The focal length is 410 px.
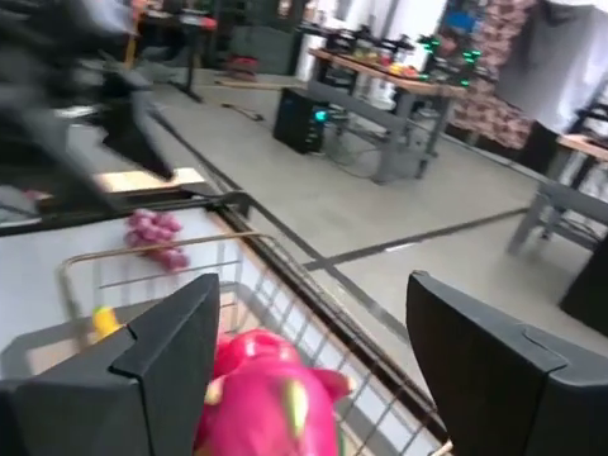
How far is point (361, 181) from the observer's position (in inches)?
131.57

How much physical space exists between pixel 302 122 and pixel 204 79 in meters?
2.07

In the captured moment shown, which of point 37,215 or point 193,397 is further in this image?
point 37,215

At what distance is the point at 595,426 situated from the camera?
0.172 feet

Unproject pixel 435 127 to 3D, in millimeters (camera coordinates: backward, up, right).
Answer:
(-3569, 861, 1115)

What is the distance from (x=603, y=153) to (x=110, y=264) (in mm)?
2638

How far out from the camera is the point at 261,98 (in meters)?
4.82

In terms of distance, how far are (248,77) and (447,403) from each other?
17.682 feet

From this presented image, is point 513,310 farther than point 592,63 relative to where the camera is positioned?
No

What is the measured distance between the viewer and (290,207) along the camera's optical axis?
8.790 feet

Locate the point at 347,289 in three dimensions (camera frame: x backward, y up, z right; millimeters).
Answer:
(-2052, -301, 212)

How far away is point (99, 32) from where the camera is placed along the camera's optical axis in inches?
10.15

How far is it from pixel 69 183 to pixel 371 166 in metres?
3.48

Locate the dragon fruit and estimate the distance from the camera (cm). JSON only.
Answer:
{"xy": [274, 393], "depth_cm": 25.4}

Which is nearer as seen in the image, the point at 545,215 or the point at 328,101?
the point at 545,215

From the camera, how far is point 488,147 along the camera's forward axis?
15.539 feet

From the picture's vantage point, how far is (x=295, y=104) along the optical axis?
3.49 metres

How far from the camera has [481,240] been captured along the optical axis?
2900mm
